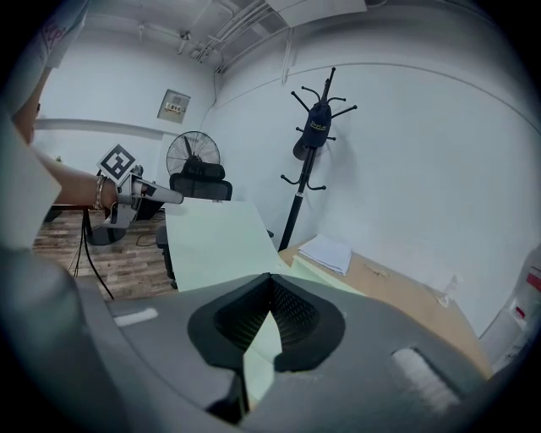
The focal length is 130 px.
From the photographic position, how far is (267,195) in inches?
42.61

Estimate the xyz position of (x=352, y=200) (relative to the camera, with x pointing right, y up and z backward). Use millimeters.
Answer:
(478, 73, -670)

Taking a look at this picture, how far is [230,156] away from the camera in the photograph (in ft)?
4.733

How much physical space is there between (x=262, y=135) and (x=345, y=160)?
2.597 feet

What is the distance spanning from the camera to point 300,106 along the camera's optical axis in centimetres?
84.0

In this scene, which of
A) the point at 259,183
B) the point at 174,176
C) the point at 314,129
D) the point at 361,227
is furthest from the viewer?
the point at 259,183

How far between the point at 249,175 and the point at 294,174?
1.638ft

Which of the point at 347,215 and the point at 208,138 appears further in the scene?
the point at 208,138

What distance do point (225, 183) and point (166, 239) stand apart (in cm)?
76.5

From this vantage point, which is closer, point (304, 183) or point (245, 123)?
point (304, 183)

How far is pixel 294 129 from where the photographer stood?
890 mm

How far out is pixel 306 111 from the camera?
32.03 inches

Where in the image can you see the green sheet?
(259, 354)

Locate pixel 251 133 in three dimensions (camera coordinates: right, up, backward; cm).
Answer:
(-19.3, 82.4, -119.9)

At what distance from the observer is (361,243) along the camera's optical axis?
2.087 feet

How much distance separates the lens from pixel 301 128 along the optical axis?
2.793 ft

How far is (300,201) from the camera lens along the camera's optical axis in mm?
708

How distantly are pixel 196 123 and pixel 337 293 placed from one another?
9.213 ft
